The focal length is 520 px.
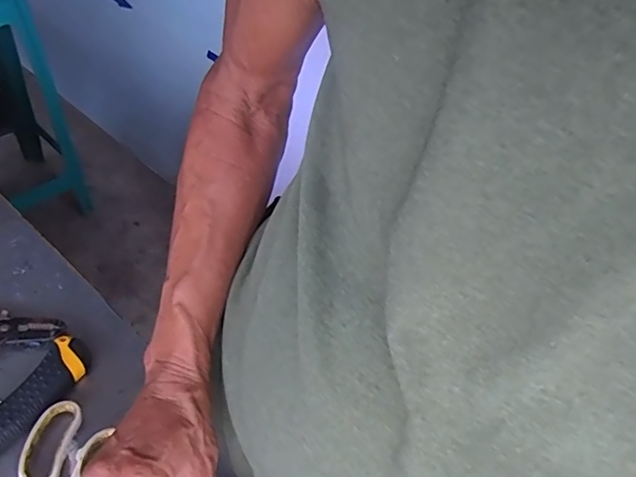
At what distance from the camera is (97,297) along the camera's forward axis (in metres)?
0.52

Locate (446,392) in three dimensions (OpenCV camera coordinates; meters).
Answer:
(0.055, 0.068, 0.245)

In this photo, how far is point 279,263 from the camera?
312 millimetres

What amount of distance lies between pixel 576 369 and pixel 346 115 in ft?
0.47

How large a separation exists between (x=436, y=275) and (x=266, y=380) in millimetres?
124

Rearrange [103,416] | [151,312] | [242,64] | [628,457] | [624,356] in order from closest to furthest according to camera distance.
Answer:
[624,356] < [628,457] < [242,64] < [103,416] < [151,312]

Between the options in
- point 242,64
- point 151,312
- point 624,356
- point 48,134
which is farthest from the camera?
point 48,134

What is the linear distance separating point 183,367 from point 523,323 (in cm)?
22.4

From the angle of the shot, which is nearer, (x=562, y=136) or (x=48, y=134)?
(x=562, y=136)

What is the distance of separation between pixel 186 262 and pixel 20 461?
213 mm

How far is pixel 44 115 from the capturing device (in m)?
1.58

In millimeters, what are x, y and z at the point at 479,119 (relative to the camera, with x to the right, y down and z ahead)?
(54, -41, 188)

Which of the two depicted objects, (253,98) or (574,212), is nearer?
(574,212)

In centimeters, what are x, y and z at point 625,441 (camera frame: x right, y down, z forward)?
(12.4, 8.4, 24.0)

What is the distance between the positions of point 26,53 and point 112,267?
2.072ft

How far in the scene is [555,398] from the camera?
0.23 metres

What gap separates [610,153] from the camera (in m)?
0.17

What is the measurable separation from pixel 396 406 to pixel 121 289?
4.402ft

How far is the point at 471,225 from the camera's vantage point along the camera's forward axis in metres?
0.21

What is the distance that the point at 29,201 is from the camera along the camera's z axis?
4.425 feet

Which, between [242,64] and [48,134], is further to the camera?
[48,134]

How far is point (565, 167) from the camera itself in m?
0.18

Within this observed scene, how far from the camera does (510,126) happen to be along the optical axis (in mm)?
186
